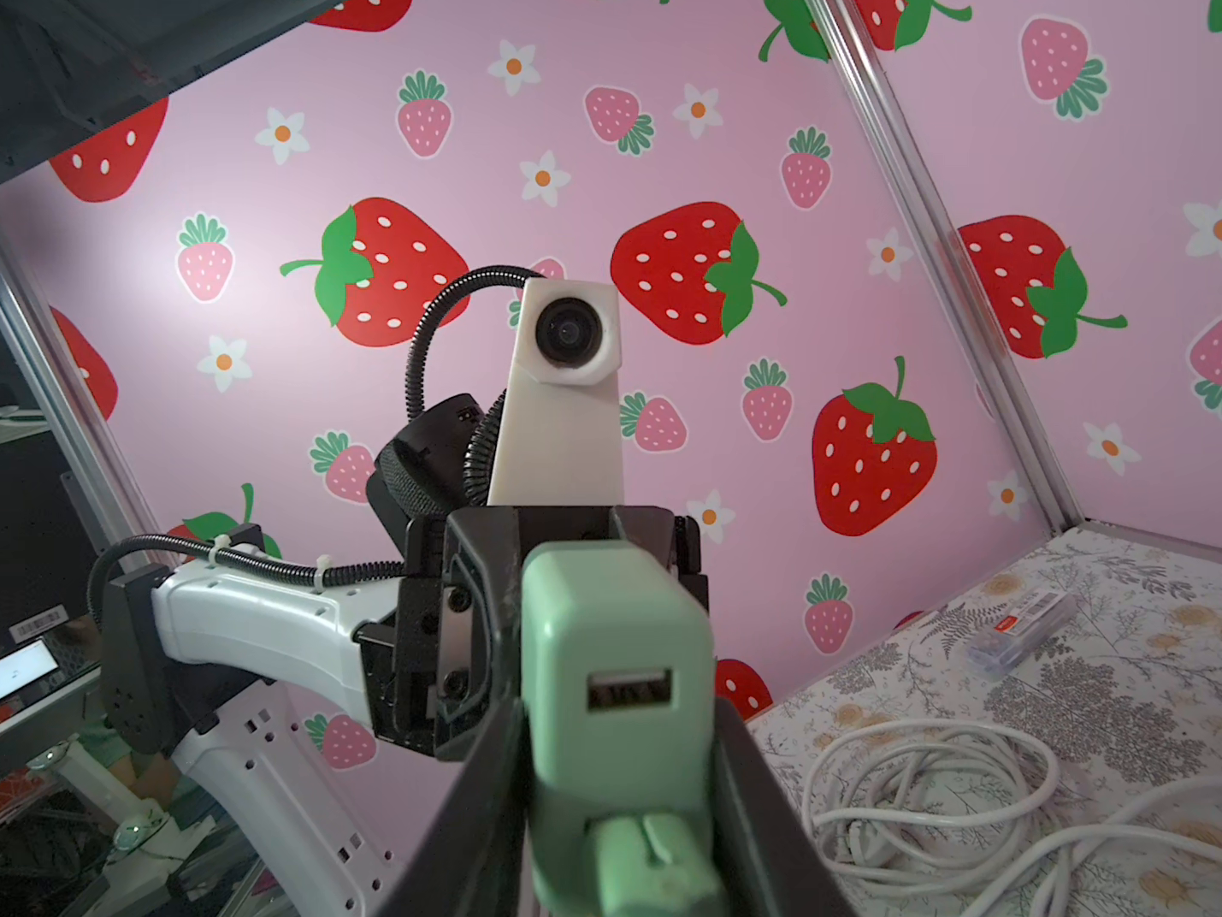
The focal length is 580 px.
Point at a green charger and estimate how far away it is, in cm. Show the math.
Location: (618, 631)
Edge pixels: (530, 743), (712, 733)
Span in the image = √((712 - 530)² + (743 - 733)²) = 182 px
Physical span ≈ 2.6 cm
Depth = focal length · physical span / span in the image = 580 · 2.6 / 182 = 8.3 cm
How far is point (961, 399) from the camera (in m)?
0.758
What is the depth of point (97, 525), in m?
0.724
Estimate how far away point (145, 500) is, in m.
0.699
